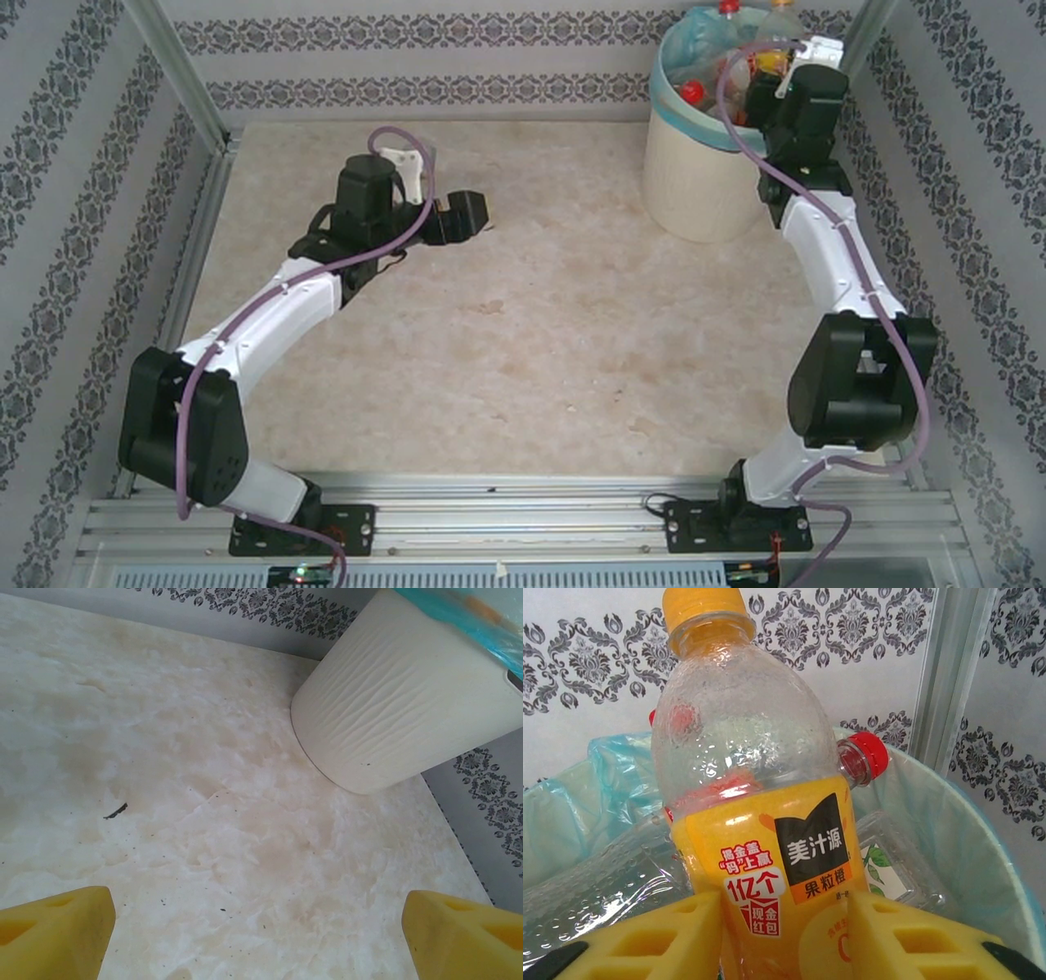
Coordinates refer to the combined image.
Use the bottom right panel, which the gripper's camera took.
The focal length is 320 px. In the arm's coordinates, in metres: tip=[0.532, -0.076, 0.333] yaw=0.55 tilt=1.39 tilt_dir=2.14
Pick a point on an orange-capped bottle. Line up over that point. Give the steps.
Orange-capped bottle: at (760, 808)
Spot straight below the gripper: (786, 908)
Gap right in the image ≈ -0.004 m
Gap up in the image ≈ 0.011 m
Image right, in the arm's axes = (cos(yaw), sin(yaw)) = (cos(0.55), sin(0.55)) = (0.853, 0.523)
Image up, in the arm's axes = (-sin(yaw), cos(yaw)) = (-0.523, 0.853)
Move = gap right · image right + gap up · image up = -0.004 · (0.853, 0.523) + 0.011 · (-0.523, 0.853) = (-0.009, 0.007) m
Goal = tip + move = (0.532, -0.076) + (-0.009, 0.007) = (0.523, -0.069) m
Distance to move = √((-0.009)² + 0.007²) = 0.011 m
Lined up to begin with (within 0.02 m)? 0.011 < 0.02, so yes
